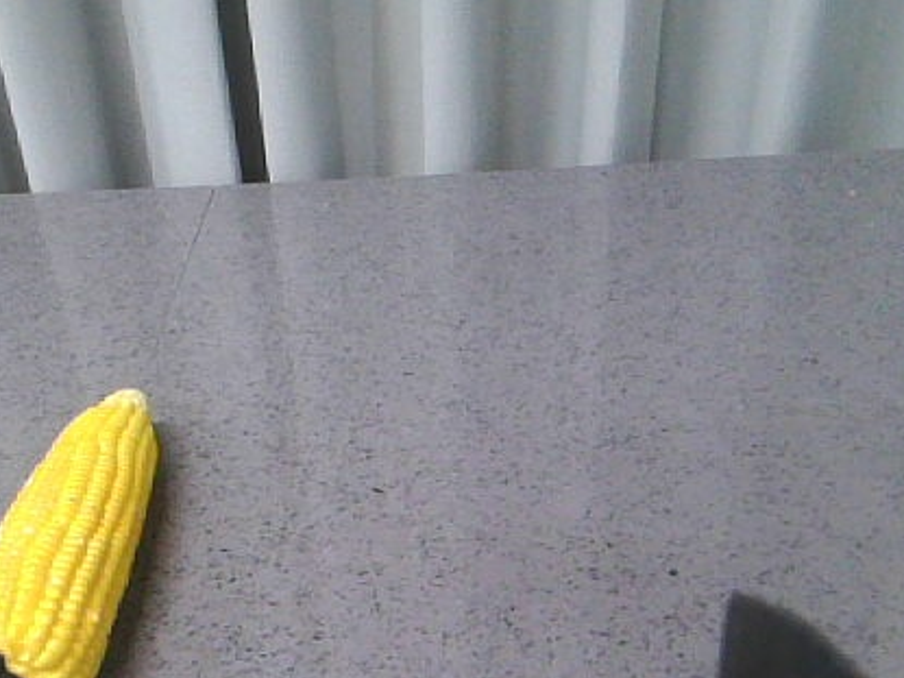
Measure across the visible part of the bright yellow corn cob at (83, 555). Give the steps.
Real size ≈ 4.9 cm
Edge pixels: (6, 517), (126, 577)
Size in pixels = sqrt((126 - 6)^2 + (577 - 517)^2) = 134 px
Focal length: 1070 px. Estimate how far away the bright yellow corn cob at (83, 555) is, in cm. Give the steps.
Distance = focal length * real size / size in pixels = 1070 * 4.9 / 134 = 39.1 cm
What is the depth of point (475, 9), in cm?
70.6
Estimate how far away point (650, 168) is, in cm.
73.6
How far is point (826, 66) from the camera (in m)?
0.72
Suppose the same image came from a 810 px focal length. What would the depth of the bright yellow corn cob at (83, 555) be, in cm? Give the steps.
Distance = focal length * real size / size in pixels = 810 * 4.9 / 134 = 29.6 cm
